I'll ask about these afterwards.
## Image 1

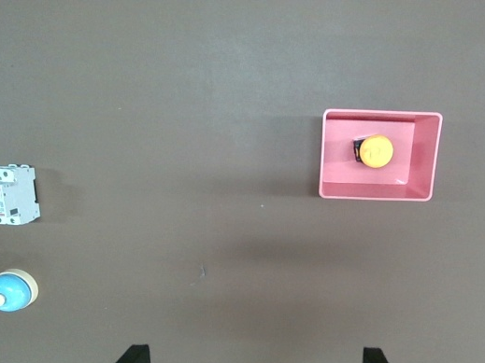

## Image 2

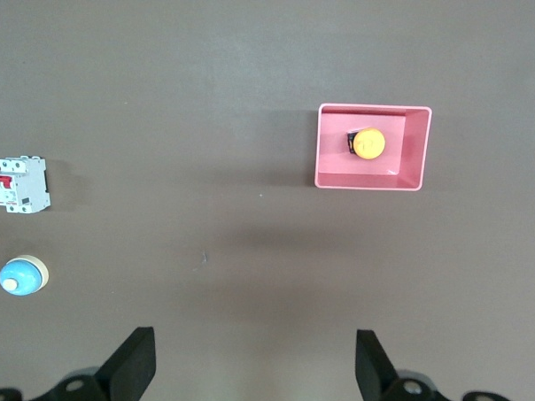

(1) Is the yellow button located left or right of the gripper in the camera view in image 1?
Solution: right
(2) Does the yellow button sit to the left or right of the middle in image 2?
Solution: right
